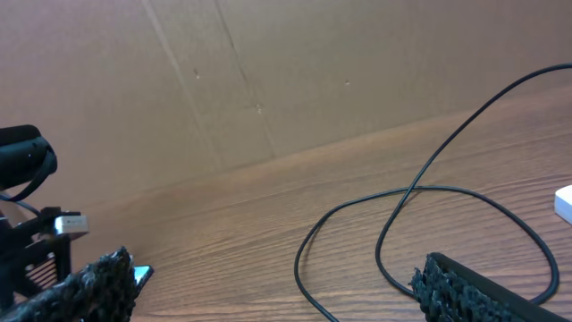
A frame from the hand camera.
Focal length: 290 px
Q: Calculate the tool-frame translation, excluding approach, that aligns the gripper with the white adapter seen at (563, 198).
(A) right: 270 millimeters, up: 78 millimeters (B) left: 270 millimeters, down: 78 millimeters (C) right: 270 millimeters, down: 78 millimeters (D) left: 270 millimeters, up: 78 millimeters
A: (C)
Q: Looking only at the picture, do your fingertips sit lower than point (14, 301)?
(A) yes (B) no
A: (B)
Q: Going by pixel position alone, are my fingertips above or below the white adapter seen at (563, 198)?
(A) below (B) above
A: (A)
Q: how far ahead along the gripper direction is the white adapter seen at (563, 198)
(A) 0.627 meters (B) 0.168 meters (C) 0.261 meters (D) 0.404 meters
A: (B)
